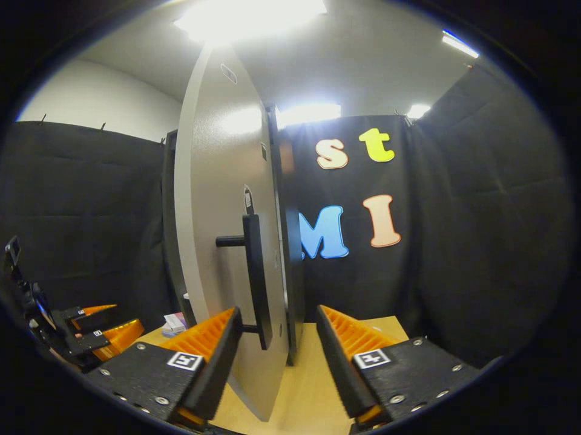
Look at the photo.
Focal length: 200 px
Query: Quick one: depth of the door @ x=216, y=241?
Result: About 144 mm.
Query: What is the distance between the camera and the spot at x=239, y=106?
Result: About 231 mm.
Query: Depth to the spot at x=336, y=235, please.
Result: About 975 mm.
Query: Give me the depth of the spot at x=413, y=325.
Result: About 782 mm.
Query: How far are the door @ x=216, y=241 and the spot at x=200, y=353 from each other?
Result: About 97 mm.
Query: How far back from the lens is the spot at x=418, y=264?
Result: About 831 mm.
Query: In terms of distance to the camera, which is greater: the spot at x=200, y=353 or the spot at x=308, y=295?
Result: The spot at x=308, y=295.
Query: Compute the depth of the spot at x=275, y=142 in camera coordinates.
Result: About 448 mm.
